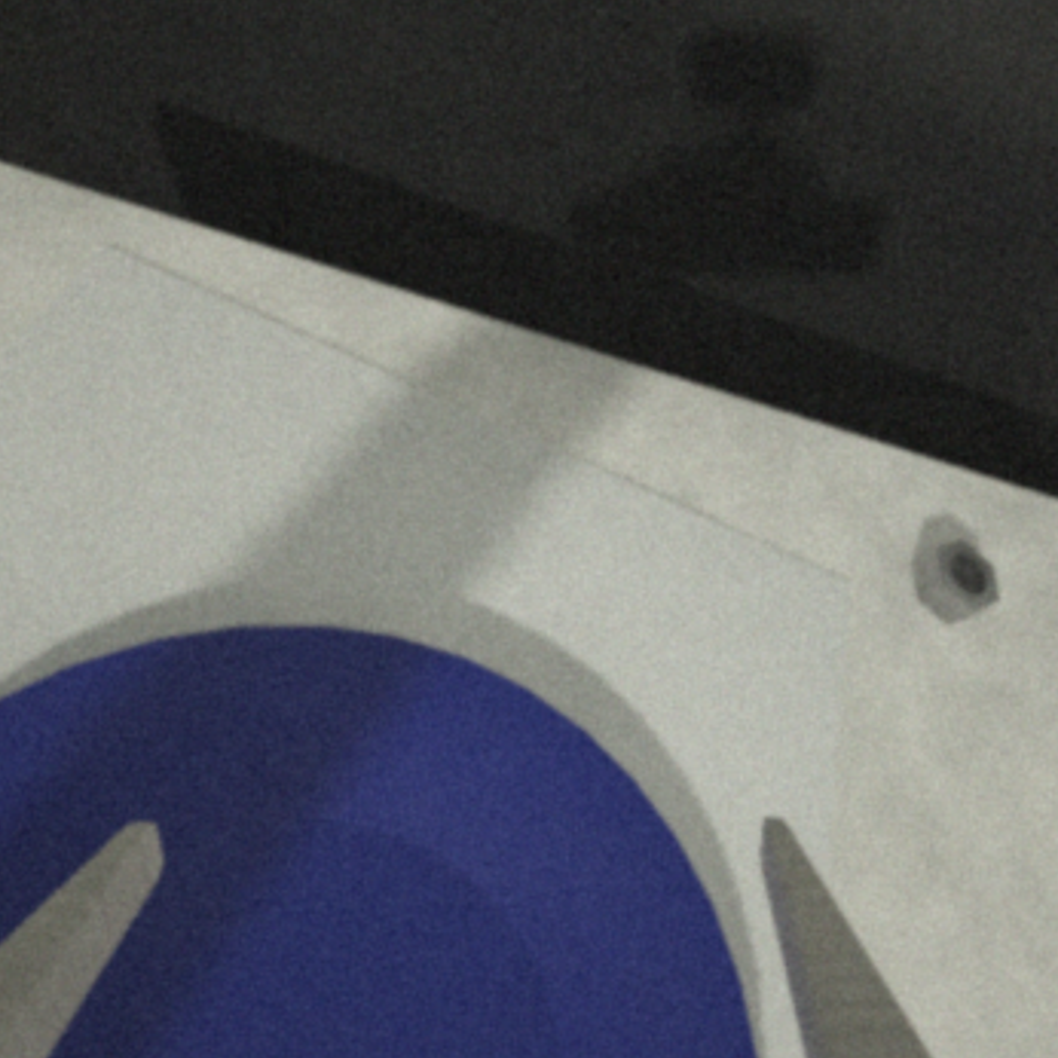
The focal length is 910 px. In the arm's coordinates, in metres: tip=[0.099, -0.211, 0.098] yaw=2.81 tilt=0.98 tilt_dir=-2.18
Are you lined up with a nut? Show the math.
Nut: pixel (943, 588)
Where the gripper would land if it went straight down: (301, 980)
Gap right in the image ≈ 0.242 m
Gap up in the image ≈ 0.158 m
Image right, in the arm's axes = (cos(yaw), sin(yaw)) = (cos(2.81), sin(2.81)) = (-0.946, 0.326)
Image up, in the arm's axes = (-sin(yaw), cos(yaw)) = (-0.326, -0.946)
Move = gap right · image right + gap up · image up = 0.242 · (-0.946, 0.326) + 0.158 · (-0.326, -0.946) = (-0.280, -0.071) m
Goal = tip + move = (0.099, -0.211) + (-0.280, -0.071) = (-0.181, -0.282) m
Distance to move = √((-0.280)² + (-0.071)²) = 0.289 m
Lined up (within 0.02 m)? 0.289 ≥ 0.02, so no
